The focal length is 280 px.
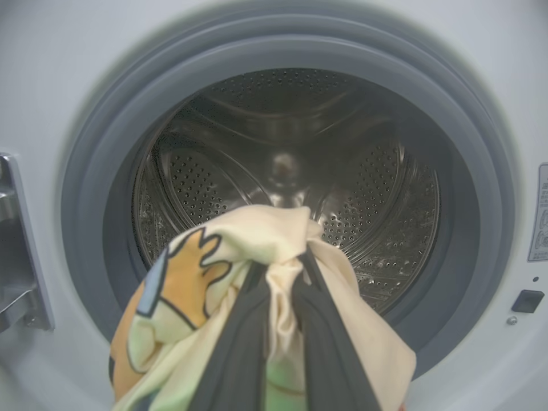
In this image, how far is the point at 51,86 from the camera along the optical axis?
0.137 metres

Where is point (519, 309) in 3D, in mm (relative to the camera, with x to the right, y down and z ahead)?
(192, 82, 202)

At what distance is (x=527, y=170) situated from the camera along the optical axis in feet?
0.509

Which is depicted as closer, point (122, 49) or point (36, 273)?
point (122, 49)

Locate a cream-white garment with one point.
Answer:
(269, 228)

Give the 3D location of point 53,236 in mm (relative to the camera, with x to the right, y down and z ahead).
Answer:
(-132, 18, 172)

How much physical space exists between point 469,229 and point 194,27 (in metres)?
0.225

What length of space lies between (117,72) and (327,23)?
4.03 inches

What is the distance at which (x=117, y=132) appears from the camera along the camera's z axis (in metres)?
0.148

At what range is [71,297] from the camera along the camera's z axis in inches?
7.57

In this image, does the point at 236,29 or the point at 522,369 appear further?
the point at 522,369

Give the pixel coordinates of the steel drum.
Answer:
[291,143]

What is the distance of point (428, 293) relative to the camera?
0.249 meters

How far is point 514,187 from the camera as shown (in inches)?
6.27

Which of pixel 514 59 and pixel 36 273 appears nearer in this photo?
pixel 514 59

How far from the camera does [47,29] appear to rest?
12.6cm

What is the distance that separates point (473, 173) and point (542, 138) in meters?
0.041

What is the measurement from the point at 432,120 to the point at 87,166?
0.672ft

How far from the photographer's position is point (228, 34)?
0.128 m
